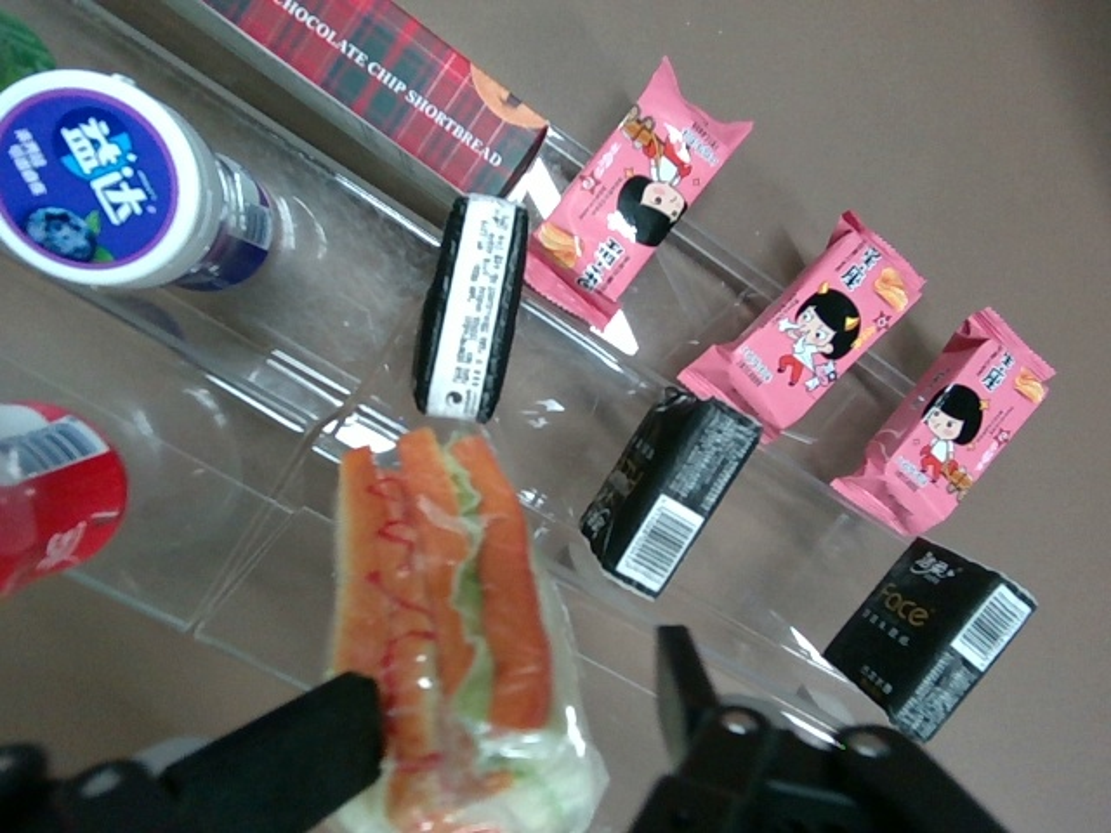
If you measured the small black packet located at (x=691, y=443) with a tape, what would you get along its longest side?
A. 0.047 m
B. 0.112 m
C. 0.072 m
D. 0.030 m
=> C.
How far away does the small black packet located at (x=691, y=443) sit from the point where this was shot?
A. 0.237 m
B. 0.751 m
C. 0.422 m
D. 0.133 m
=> A.
